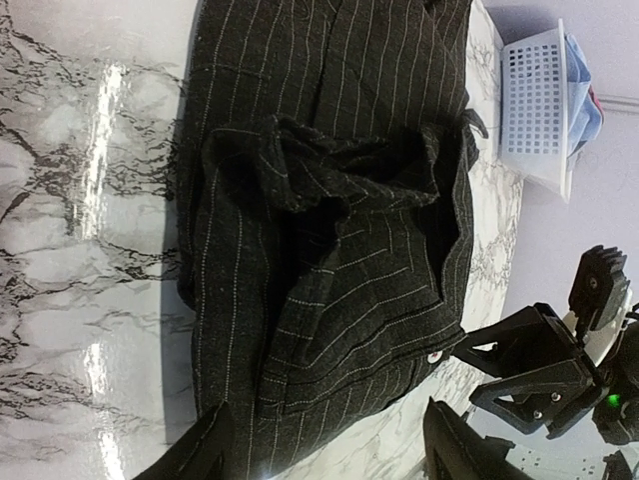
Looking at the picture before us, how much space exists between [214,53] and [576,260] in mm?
791

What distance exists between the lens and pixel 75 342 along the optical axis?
0.101 m

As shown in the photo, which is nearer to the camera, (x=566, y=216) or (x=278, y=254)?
(x=278, y=254)

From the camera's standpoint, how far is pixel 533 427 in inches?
7.63

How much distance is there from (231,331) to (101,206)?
0.221 feet

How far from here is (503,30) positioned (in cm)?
41.4

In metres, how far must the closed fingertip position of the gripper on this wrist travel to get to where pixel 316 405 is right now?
0.045

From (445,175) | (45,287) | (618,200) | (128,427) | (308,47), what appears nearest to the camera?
(45,287)

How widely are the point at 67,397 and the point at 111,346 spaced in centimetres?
3.1

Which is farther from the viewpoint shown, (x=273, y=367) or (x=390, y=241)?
(x=390, y=241)

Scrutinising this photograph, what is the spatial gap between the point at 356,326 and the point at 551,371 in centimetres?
15.5

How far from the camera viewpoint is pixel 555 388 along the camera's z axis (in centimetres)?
17.7

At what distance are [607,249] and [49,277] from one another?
0.966ft

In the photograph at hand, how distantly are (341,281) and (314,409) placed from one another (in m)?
0.058

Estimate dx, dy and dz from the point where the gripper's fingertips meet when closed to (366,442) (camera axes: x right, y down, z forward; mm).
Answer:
(40, 141, 202)

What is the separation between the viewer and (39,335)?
0.090 m

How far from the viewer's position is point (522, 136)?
0.402 meters

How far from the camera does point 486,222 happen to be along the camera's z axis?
44.1cm

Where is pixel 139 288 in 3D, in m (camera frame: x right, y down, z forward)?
(-0.075, 0.017, 0.120)

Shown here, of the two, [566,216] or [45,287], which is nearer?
[45,287]

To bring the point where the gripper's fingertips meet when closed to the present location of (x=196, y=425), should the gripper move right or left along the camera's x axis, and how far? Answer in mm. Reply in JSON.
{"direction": "left", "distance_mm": 35}

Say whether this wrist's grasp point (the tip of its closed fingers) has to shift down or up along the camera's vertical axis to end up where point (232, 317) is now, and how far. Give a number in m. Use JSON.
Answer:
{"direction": "up", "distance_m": 0.027}

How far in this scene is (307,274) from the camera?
110 mm

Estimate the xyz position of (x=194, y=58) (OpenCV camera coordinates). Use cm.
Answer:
(-5.1, -7.3, 11.0)

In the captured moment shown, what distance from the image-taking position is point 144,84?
10.5 cm

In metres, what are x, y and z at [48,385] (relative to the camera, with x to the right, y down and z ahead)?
(-0.108, 0.054, 0.093)

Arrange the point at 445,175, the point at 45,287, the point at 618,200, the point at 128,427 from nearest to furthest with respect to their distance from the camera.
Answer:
the point at 45,287 → the point at 128,427 → the point at 445,175 → the point at 618,200
